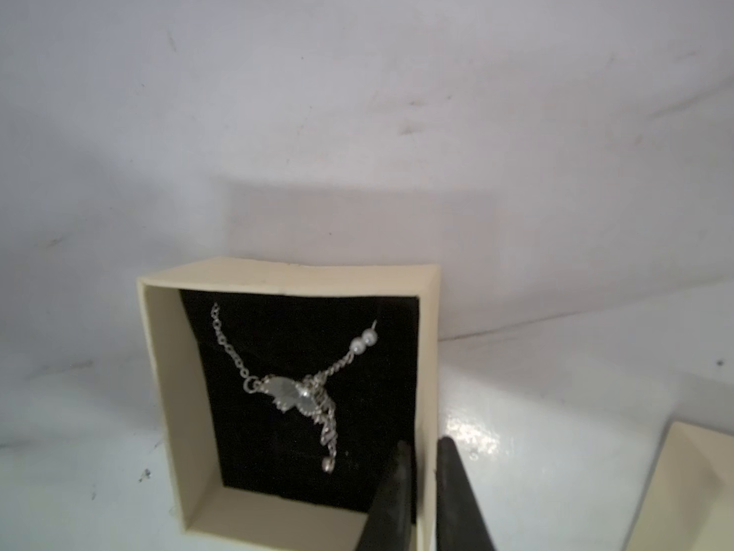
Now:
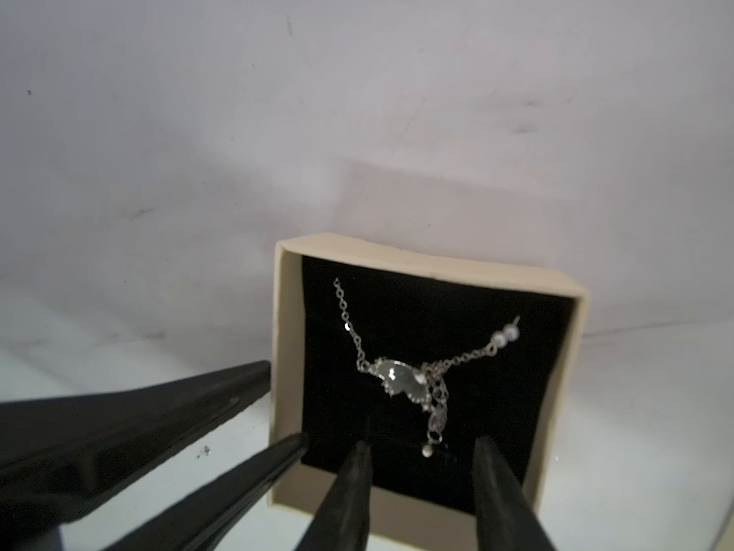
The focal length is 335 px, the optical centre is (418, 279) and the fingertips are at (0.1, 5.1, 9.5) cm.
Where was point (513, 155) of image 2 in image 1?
[402, 157]
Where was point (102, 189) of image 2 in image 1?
[10, 221]
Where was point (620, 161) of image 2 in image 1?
[504, 155]
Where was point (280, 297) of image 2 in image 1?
[152, 331]
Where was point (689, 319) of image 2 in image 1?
[587, 306]
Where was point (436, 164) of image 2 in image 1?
[329, 172]
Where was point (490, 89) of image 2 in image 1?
[373, 91]
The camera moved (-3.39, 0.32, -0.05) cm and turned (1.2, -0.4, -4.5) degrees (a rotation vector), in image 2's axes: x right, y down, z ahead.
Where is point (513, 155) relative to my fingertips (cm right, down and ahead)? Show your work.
Same point in image 1: (402, 157)
Lens distortion: small
Without the rotation = (402, 157) rotated by (-1.2, 0.4, 4.5) degrees = (414, 164)
Disparity in x = 414 - 513 = -99 px
Pixels from centre = 414 - 418 = -4 px
Depth = (focal length * move right - pixels from centre * move ahead) / disparity = (335 * (-3.39) - (-4) * (-0.05)) / (-99) = (-1135.65 - 0.2) / (-99) = -1135.85 / (-99) = 11.5 cm
Right of the camera ≈ 3.3 cm
Down from the camera ≈ -4.0 cm
Offset = (right, down, depth) - fingertips = (3.3, -4.0, 11.5) - (0.1, 5.1, 9.5) = (3.2, -9.1, 2.0) cm
Between the fingers? no
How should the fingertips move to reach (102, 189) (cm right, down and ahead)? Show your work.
Same point in image 1: (10, 221)
Lens distortion: small
Without the rotation = (10, 221) rotated by (-1.2, 0.4, 4.5) degrees = (23, 197)
Disparity in x = 23 - 102 = -79 px
Pixels from centre = 23 - 418 = -395 px
Depth = (focal length * move right - pixels from centre * move ahead) / disparity = (335 * (-3.39) - (-395) * (-0.05)) / (-79) = (-1135.65 - 19.75) / (-79) = -1155.4 / (-79) = 14.6 cm
Right of the camera ≈ -13.8 cm
Down from the camera ≈ -3.7 cm
Offset = (right, down, depth) - fingertips = (-13.8, -3.7, 14.6) - (0.1, 5.1, 9.5) = (-13.9, -8.8, 5.1) cm
Between the fingers? no
